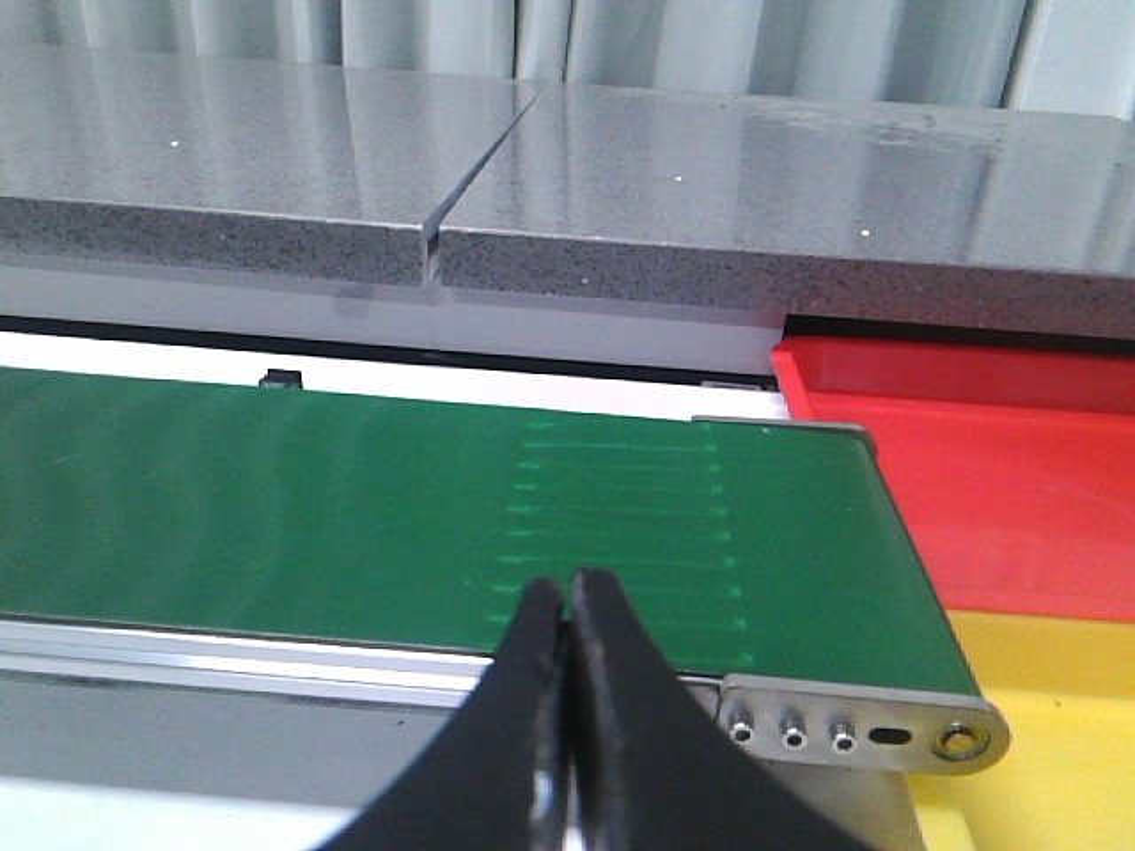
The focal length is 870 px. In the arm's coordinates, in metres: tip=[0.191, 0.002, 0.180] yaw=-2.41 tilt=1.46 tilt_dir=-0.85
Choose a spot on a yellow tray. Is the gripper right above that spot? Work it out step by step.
Yellow tray: at (1057, 678)
Going straight down, the gripper lands: below the image
Offset right in the image ~ 0.191 m
Offset up in the image ~ 0.166 m
Image right, in the arm's axes = (cos(yaw), sin(yaw)) = (cos(-2.41), sin(-2.41)) = (-0.744, -0.668)
Image up, in the arm's axes = (-sin(yaw), cos(yaw)) = (0.668, -0.744)
Move = offset right * image right + offset up * image up = 0.191 * (-0.744, -0.668) + 0.166 * (0.668, -0.744) = (-0.031, -0.251) m
Target = tip + move = (0.191, 0.002) + (-0.031, -0.251) = (0.160, -0.249) m
Length of the move = sqrt((-0.031)**2 + (-0.251)**2) = 0.253 m
Lined up (within 0.02 m)? 0.253 >= 0.02, so no
